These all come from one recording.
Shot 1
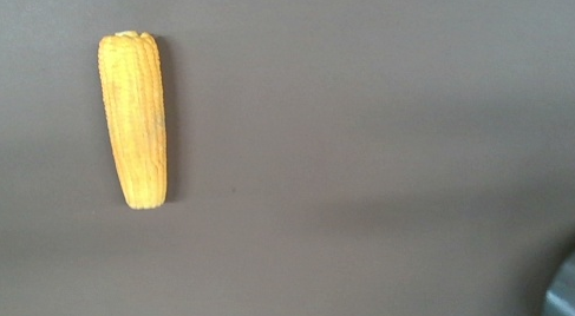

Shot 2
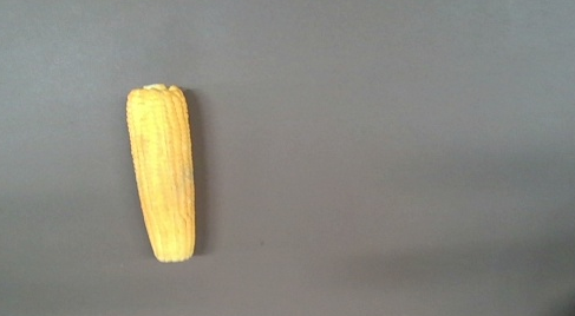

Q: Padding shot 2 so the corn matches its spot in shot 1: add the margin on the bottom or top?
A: bottom
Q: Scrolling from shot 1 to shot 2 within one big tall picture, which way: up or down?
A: up
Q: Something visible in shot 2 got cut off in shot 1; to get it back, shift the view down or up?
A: up
